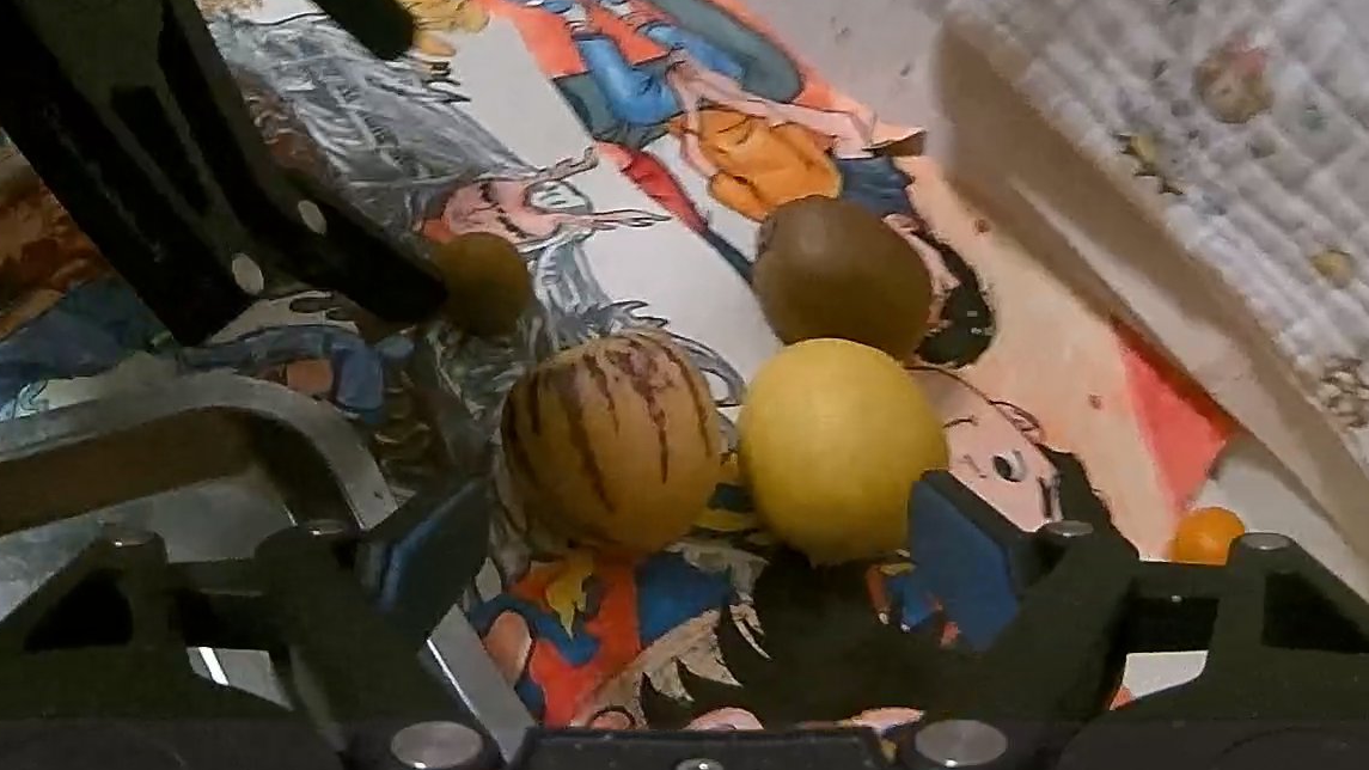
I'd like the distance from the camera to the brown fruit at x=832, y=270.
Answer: approximately 28 centimeters
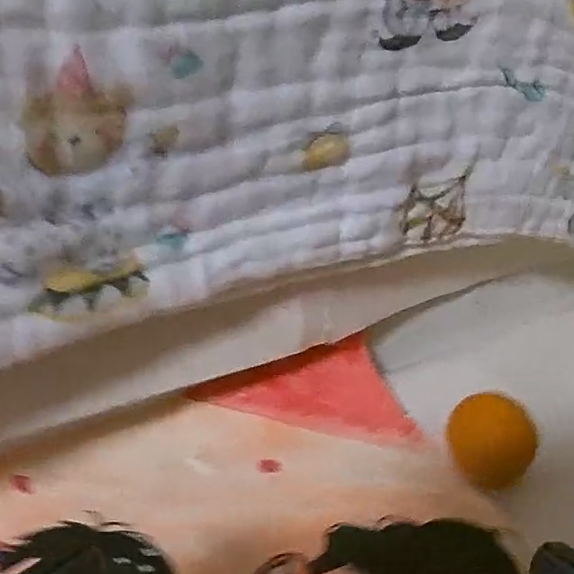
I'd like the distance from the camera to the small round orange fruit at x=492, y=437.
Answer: approximately 23 centimeters
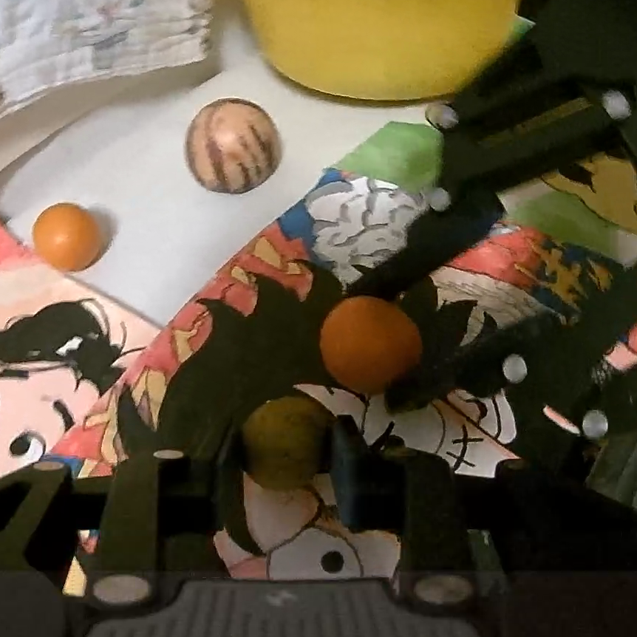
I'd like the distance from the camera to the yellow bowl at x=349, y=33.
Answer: approximately 27 centimeters
